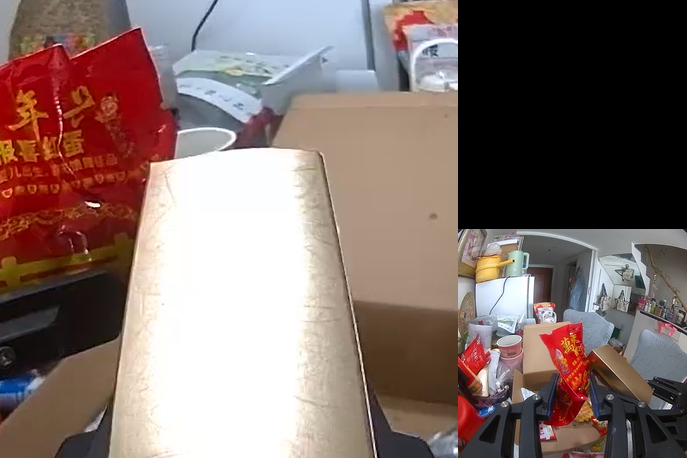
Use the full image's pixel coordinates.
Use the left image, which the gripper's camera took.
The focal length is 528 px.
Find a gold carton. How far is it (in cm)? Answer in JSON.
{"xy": [248, 368], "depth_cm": 8.9}
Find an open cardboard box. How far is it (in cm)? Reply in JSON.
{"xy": [437, 197], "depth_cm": 38.1}
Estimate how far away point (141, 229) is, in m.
0.114
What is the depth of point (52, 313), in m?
0.110
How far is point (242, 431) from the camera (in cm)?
8.1
